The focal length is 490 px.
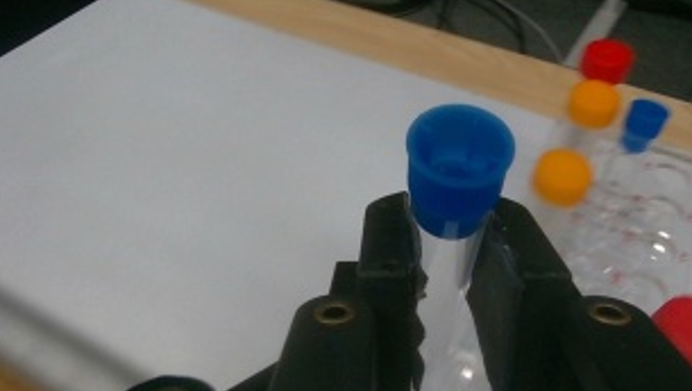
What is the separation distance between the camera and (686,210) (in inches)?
8.51

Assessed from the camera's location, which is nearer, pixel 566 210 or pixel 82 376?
pixel 566 210

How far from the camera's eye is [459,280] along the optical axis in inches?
3.51

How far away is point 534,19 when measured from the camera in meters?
1.557

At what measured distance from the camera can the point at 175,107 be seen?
0.410 metres

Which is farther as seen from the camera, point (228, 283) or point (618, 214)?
point (228, 283)

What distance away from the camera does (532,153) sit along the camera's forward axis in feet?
1.125

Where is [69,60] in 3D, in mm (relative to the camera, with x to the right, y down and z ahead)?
(-244, -120, 465)

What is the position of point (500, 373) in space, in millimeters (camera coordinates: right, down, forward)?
(26, 30, 79)

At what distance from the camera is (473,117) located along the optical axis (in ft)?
0.237

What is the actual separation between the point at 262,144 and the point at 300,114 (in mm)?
41

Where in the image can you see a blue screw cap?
(457,171)

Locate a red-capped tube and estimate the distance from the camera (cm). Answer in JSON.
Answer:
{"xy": [609, 60], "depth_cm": 20.2}

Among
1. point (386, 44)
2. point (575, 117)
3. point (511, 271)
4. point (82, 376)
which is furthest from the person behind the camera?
point (386, 44)

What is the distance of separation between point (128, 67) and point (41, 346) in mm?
258

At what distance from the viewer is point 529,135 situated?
13.95 inches

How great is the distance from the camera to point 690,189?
223 millimetres

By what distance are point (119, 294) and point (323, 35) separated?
311 millimetres
